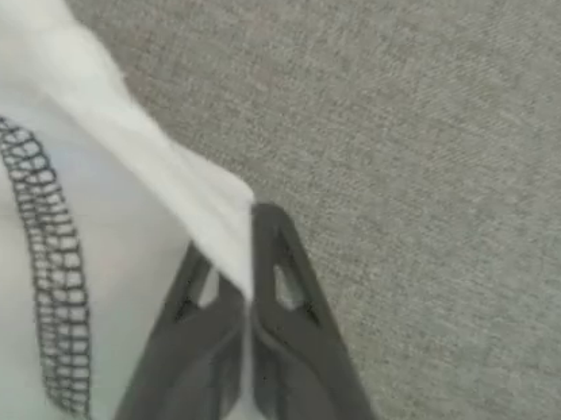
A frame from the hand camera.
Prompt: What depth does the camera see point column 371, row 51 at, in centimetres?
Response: 14.8 centimetres

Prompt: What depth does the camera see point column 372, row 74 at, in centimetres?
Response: 14.8 centimetres

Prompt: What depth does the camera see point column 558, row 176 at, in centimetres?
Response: 15.6 centimetres

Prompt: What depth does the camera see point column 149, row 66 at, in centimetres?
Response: 13.8 centimetres

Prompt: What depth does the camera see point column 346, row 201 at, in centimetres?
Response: 14.4 centimetres

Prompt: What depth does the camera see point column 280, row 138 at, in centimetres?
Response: 14.3 centimetres

